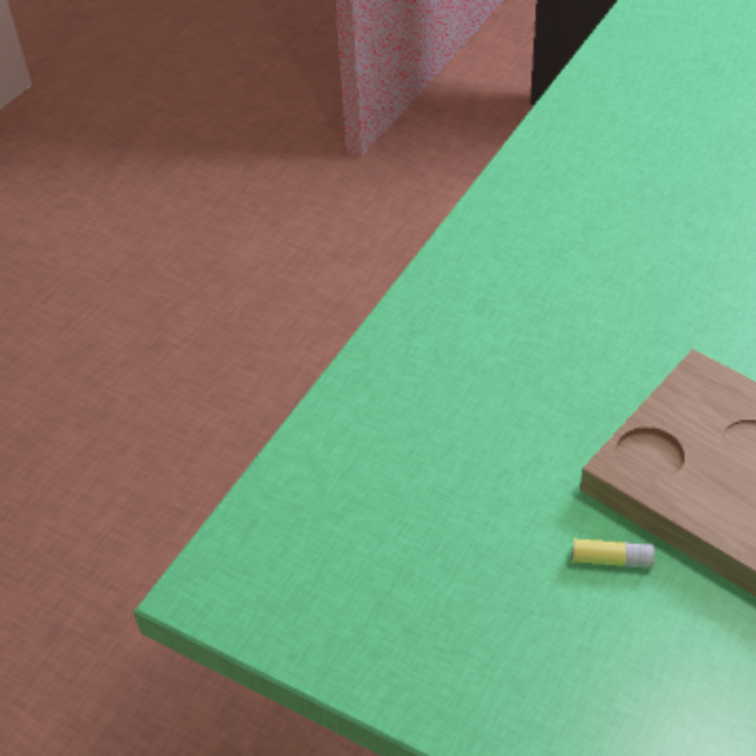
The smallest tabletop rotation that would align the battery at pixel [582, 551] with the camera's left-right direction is 7 degrees.
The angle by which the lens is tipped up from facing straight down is 42 degrees.
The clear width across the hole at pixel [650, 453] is 0.045m.
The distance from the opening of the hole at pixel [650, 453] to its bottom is 0.007m.
